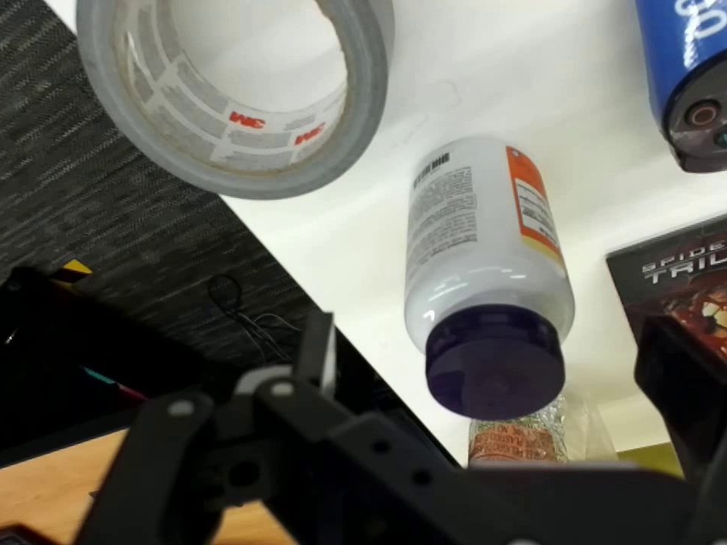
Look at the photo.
Where along the depth axis is the purple cap at (494, 366), counting from the camera? Answer in a sentence.
Answer: The estimated depth of the purple cap at (494, 366) from the camera is 18.0 centimetres.
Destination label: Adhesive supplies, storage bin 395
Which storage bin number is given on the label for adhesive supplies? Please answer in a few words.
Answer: Storage bin 395
Checking: how far is the spot at (490, 120) from my camera right now? Answer in a sentence.
Answer: The spot at (490, 120) has a depth from the camera of 24.2 centimetres.
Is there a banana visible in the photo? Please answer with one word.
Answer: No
Tell me how far into the scene the container at (478, 234) sits, measured from the camera. Answer in a sentence.
Answer: From the viewpoint of this photo, the container at (478, 234) is 19.0 centimetres away.
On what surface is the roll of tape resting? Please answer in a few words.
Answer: A smooth white tabletop
How distant is the purple cap at (494, 366) from the container at (478, 234)? Answer in a sentence.
Answer: Measured in 3D, the distance from the container at (478, 234) to the purple cap at (494, 366) is 4.5 centimetres.
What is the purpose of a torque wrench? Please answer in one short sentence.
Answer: A torque wrench tightens a fastener to a specified torque.
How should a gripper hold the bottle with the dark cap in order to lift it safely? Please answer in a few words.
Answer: Gently, around its body
